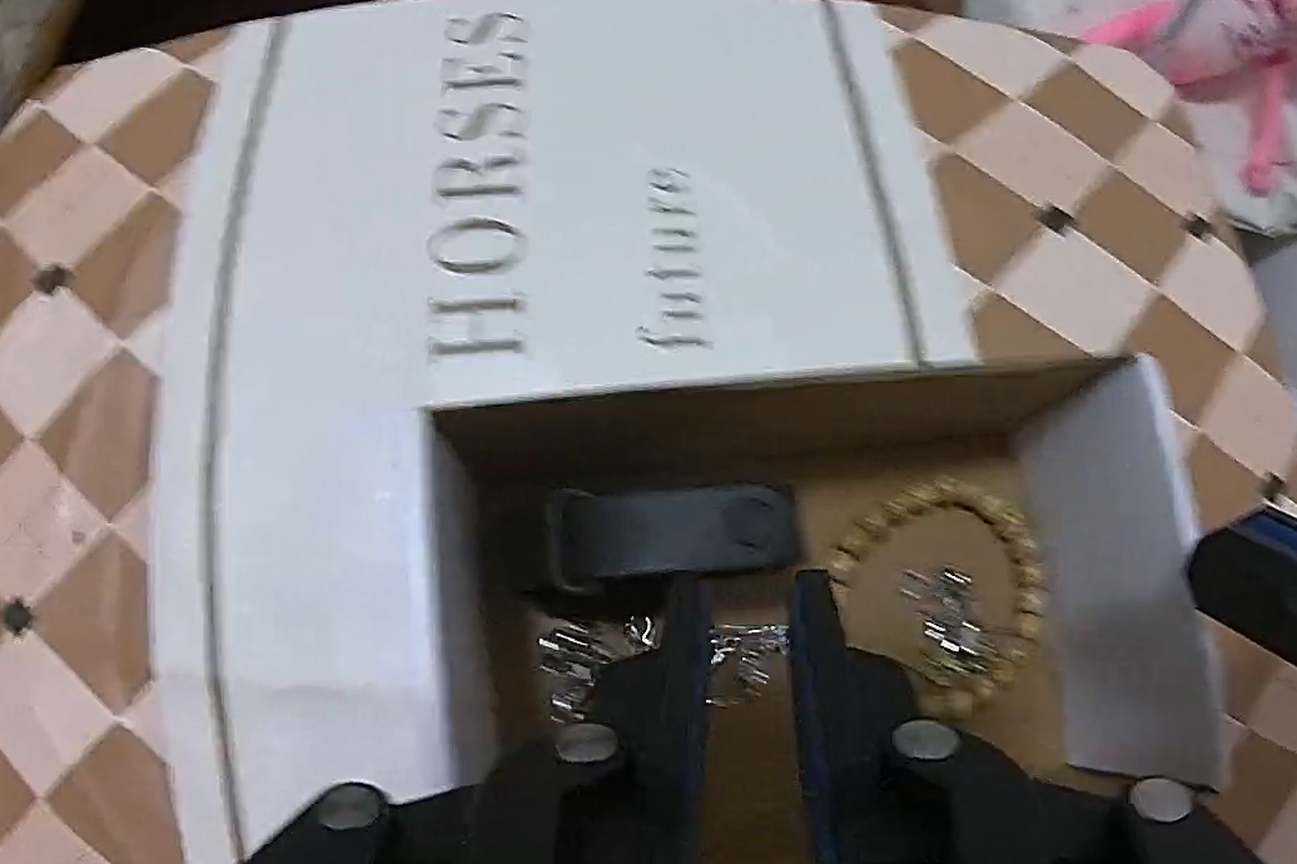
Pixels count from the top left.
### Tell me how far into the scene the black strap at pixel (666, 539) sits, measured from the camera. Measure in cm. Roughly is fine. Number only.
16

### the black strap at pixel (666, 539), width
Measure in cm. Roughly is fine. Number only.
2

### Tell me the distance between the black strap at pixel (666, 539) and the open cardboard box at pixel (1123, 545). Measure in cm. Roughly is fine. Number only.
12

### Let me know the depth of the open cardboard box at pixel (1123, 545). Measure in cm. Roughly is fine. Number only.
19

